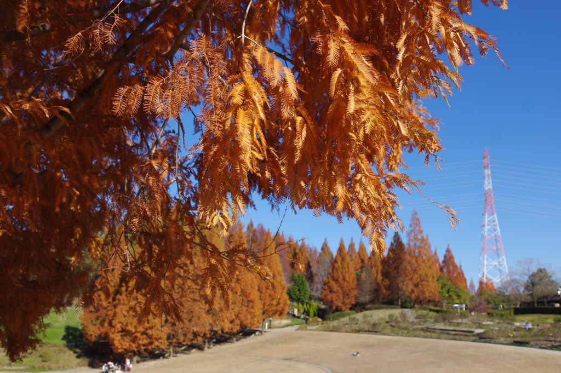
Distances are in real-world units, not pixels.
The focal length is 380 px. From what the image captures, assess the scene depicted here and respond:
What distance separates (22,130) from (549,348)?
64.8 ft

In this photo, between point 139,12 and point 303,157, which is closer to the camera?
point 303,157

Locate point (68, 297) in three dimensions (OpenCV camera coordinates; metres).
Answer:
(-2.17, 1.13, 3.90)

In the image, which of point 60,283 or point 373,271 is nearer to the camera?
point 60,283

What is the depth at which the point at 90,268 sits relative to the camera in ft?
12.7

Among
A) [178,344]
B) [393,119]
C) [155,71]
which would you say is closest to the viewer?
[393,119]

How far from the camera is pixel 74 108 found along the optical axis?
98.3 inches

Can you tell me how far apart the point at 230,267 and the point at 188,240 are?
287 mm

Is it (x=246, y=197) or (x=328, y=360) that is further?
(x=328, y=360)

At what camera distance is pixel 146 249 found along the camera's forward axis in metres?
2.78

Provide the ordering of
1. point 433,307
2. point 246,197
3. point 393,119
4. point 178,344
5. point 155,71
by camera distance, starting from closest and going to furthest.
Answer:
point 393,119 → point 155,71 → point 246,197 → point 178,344 → point 433,307

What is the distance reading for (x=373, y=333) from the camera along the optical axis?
77.9ft

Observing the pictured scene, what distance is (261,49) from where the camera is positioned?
5.78ft

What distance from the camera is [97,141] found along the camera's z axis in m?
2.66

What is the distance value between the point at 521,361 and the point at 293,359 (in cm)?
970

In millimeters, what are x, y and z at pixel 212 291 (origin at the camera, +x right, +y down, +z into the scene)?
(-364, 561, 2031)

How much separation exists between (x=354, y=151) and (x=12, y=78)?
132 inches

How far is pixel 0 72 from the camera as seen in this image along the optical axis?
2330 millimetres

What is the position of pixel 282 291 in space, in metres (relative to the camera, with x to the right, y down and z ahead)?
(0.13, 7.20, 26.06)

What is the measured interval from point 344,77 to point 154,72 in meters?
1.28

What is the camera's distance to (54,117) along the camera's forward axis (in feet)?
7.81

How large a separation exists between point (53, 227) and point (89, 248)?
0.64 metres

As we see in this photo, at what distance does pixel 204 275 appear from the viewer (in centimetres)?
198
